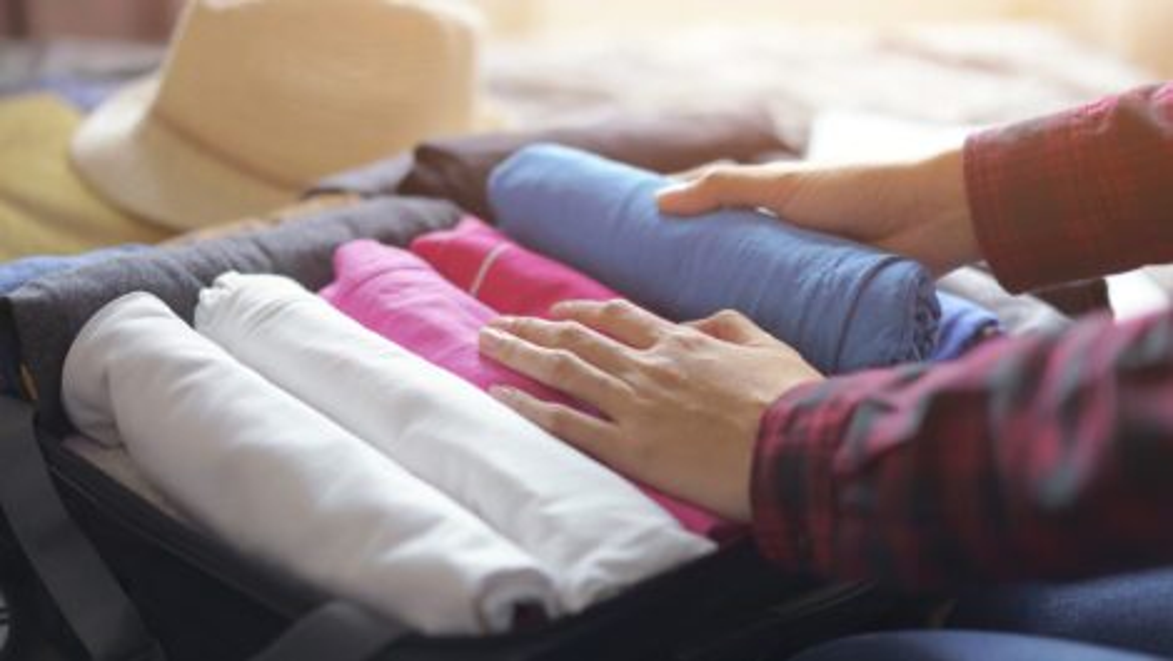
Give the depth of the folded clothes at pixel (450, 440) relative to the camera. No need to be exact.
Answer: 107 centimeters or so.
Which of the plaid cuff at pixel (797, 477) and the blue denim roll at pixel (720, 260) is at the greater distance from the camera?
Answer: Looks like the blue denim roll.
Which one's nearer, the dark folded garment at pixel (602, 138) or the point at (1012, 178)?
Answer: The point at (1012, 178), it seems.
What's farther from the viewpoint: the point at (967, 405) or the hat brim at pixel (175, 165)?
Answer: The hat brim at pixel (175, 165) sits farther back.
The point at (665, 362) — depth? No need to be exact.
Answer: 111 centimeters, roughly.
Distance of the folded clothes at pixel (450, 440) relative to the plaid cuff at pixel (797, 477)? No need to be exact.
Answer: roughly 18 centimeters
